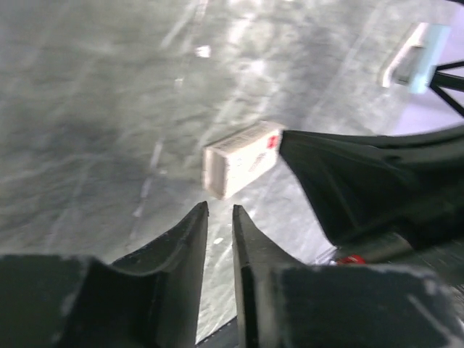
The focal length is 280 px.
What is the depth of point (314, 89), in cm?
23.3
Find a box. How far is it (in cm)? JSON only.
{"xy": [235, 159], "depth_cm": 15.9}
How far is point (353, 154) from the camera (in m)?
0.15
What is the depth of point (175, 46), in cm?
11.8
